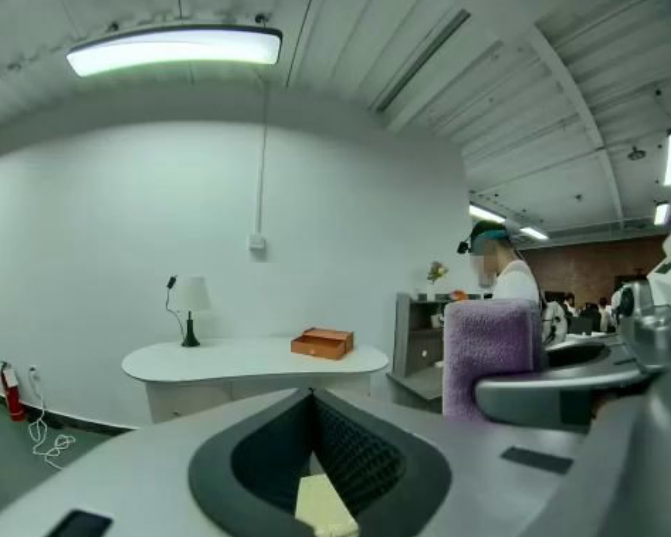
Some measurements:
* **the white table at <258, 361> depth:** 82.4 cm
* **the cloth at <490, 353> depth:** 11.6 cm
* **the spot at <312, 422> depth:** 9.4 cm
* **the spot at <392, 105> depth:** 156.8 cm
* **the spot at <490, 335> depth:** 11.7 cm
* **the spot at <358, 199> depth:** 150.1 cm
